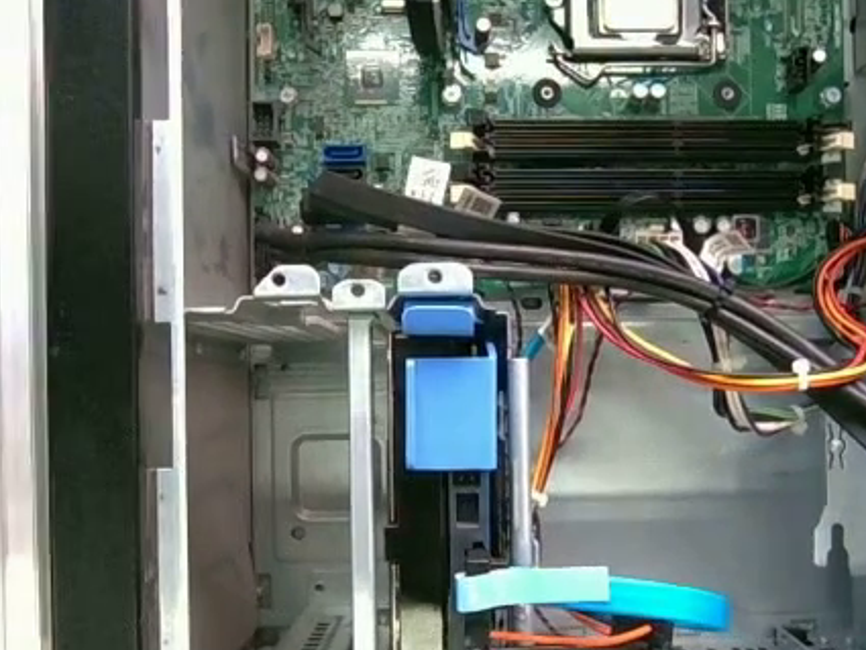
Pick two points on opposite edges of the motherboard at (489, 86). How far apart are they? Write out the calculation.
Physical span ≈ 24.4 cm
Edges: (253, 86), (844, 86)
Span in pixels = 844 - 253 = 591 px
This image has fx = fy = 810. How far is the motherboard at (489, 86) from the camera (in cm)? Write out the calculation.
Depth = focal length × physical span / span in pixels = 810 × 24.4 / 591 = 33.4 cm
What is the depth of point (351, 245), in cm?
27.1
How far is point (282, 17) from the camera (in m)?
0.326
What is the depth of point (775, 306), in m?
0.308
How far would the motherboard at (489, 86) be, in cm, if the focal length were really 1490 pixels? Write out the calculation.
Depth = focal length × physical span / span in pixels = 1490 × 24.4 / 591 = 61.5 cm
